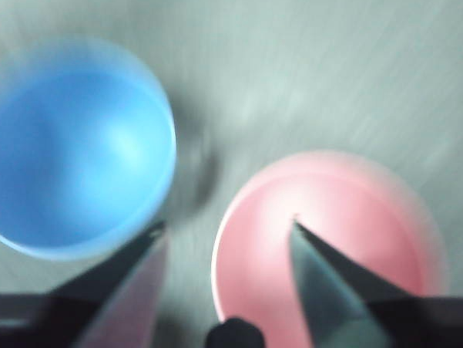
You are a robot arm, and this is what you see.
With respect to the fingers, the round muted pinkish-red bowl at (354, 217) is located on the right.
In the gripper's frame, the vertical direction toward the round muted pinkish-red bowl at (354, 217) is down.
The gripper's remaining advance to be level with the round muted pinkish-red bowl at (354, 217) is 0.14 meters.
